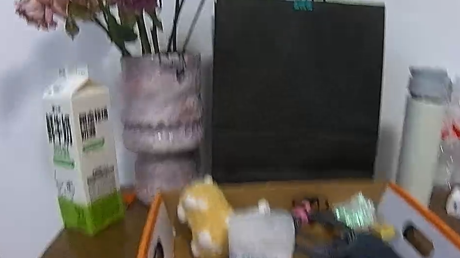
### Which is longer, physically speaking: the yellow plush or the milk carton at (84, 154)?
milk carton

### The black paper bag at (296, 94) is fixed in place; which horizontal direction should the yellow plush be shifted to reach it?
right

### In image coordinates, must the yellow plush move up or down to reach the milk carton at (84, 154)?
up

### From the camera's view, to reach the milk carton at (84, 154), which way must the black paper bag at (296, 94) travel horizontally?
left

